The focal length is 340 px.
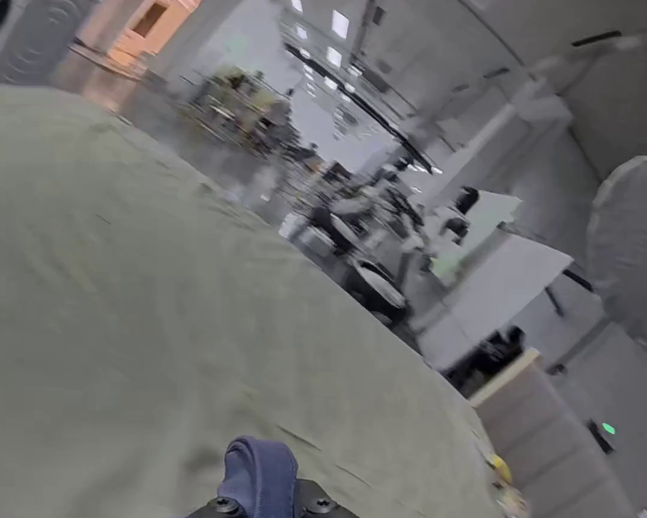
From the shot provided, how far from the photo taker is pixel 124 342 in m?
0.31

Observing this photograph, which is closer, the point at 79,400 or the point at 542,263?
the point at 79,400

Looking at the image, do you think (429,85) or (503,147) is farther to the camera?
(429,85)

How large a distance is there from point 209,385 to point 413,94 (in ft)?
27.50

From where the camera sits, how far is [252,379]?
0.42 meters

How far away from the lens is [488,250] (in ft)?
13.17

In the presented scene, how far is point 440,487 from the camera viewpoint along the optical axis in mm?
576

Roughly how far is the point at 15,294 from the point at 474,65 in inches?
326.39

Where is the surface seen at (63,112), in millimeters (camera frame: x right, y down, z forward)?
(-682, -456, 715)

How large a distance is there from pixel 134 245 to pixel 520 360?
1.50 m

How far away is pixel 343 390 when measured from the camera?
0.59 m

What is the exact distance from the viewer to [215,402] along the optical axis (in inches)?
13.22

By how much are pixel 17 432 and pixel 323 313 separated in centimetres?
71.7

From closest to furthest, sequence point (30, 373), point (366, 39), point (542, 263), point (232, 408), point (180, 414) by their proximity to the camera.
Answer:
point (30, 373), point (180, 414), point (232, 408), point (542, 263), point (366, 39)

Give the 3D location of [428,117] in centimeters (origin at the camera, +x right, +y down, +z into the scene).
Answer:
(248.2, -337.3, 753.4)

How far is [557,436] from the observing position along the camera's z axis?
0.91 meters

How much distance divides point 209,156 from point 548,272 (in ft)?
13.39

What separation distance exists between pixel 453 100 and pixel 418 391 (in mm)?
7937

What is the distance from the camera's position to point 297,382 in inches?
19.59

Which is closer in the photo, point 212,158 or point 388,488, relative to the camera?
point 388,488

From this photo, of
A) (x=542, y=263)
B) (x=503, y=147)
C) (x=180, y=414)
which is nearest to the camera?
(x=180, y=414)

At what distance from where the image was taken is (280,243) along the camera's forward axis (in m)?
1.06

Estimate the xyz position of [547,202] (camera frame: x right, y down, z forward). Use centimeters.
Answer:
(458.2, -138.0, 614.3)
